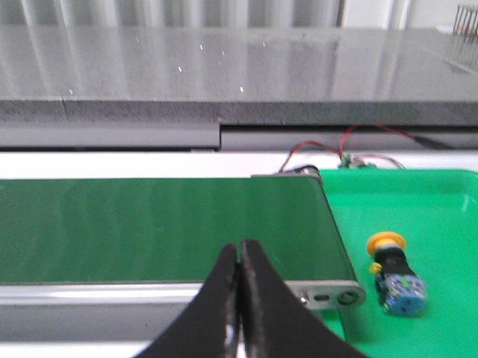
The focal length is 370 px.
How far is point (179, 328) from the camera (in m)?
0.07
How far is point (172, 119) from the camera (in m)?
0.55
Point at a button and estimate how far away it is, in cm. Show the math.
Position in the image: (393, 272)
Endpoints: (386, 232), (408, 316)
Apparent span = sqrt((408 - 386)^2 + (316 - 232)^2) = 87 px
Physical span: about 8.0 cm
Depth = focal length * physical span / apparent span = 370 * 8.0 / 87 = 34.0 cm
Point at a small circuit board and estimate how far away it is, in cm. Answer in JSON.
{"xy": [346, 160], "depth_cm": 55.4}
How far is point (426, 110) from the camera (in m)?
0.55
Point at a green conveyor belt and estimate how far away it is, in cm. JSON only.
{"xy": [157, 227], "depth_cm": 33.2}
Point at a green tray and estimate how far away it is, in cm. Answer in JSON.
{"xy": [433, 216], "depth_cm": 45.3}
